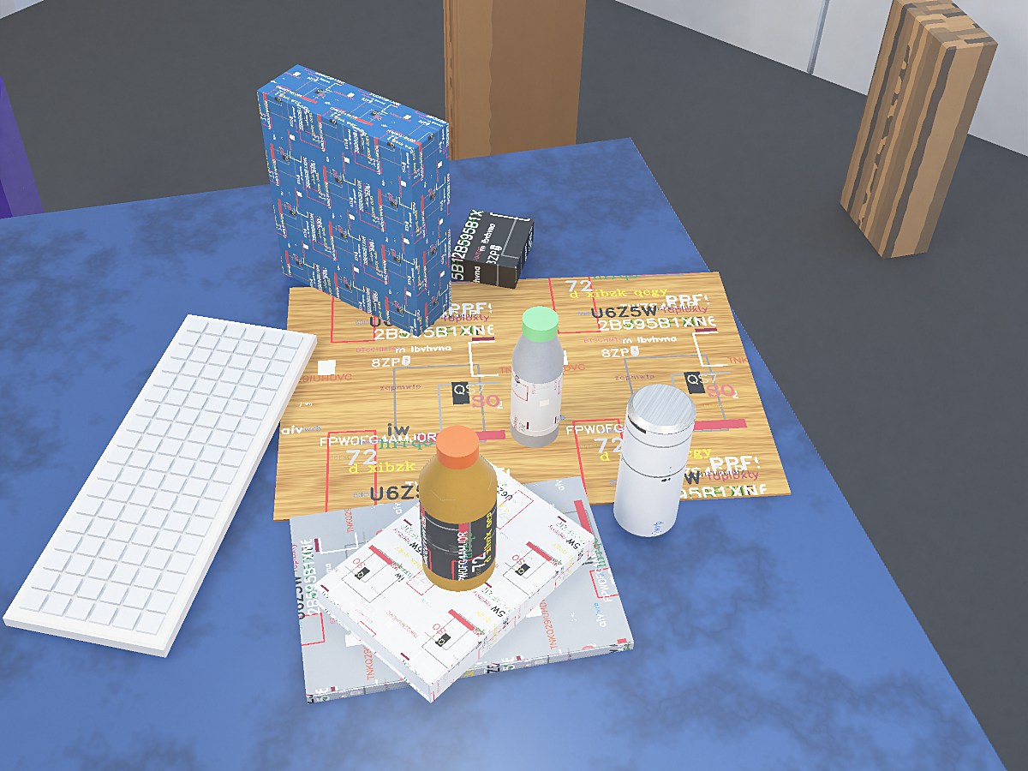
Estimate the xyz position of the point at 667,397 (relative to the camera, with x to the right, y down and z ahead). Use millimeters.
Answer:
(119, 9, 917)

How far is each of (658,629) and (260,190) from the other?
0.69 m

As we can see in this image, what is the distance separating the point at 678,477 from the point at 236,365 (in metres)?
0.43

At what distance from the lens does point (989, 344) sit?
2.54m

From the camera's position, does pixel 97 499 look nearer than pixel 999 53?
Yes

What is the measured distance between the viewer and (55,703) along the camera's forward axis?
2.852ft

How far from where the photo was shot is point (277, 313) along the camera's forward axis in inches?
46.41

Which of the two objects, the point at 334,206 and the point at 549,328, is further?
the point at 334,206

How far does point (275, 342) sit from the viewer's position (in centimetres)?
112.1

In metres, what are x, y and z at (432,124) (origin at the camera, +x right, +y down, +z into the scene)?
(-0.071, -0.227, 1.035)

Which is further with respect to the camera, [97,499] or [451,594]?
[97,499]

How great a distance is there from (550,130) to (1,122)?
1.18m

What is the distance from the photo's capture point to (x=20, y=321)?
1161 mm

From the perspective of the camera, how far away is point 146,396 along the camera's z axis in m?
1.07

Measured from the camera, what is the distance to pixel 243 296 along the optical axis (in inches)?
47.08

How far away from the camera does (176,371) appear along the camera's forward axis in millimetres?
1090

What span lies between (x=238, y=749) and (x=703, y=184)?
231.4 centimetres
